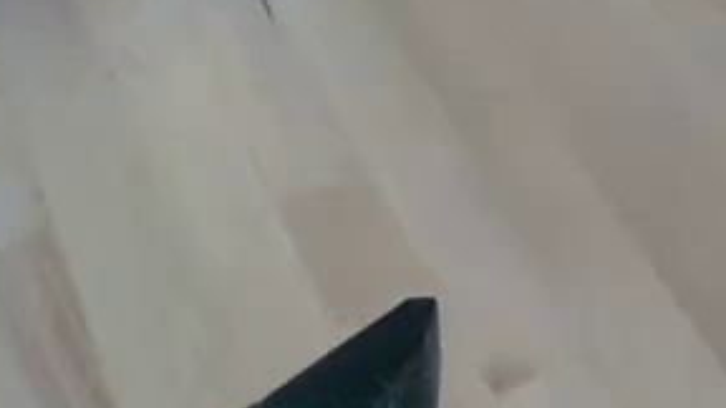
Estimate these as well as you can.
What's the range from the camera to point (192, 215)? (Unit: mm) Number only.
410

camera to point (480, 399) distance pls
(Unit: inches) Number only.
13.8

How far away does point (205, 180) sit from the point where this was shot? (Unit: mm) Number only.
419

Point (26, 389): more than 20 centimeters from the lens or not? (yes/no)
Yes

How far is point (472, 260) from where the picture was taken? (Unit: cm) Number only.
38.1

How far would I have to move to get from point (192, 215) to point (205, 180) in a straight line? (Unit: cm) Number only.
1.9

